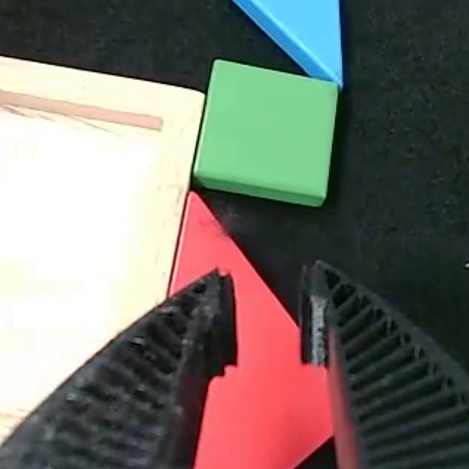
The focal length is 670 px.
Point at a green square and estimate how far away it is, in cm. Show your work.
Pixel: (264, 143)
Edges: (203, 122), (331, 144)
Apparent size = sqrt((331 - 203)^2 + (144 - 122)^2) = 130 px
True size ≈ 3.5 cm
Distance from the camera = focal length * true size / apparent size = 670 * 3.5 / 130 = 18.0 cm
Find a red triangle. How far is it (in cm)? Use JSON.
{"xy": [269, 418], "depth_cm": 15.7}
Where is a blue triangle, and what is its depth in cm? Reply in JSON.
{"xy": [298, 12], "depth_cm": 19.4}
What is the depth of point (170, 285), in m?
0.165
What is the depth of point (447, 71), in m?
0.204
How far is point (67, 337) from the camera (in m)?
0.161
